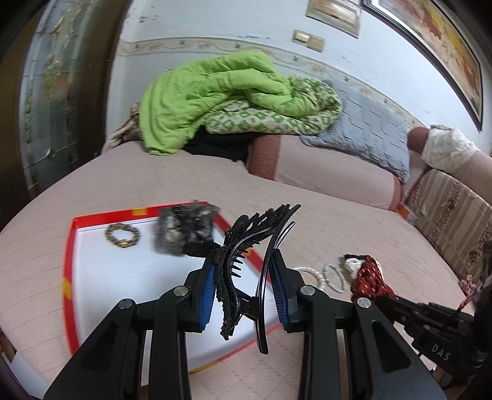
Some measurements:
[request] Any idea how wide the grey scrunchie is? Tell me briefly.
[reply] Probably around 3.3 inches.
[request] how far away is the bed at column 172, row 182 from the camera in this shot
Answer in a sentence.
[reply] The camera is 18.7 inches from the bed.
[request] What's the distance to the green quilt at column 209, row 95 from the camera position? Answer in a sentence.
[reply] It's about 24.5 inches away.
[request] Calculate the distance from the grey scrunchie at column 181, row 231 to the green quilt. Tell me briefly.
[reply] 23.1 inches
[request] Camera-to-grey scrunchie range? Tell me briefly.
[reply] 10.0 inches or so.
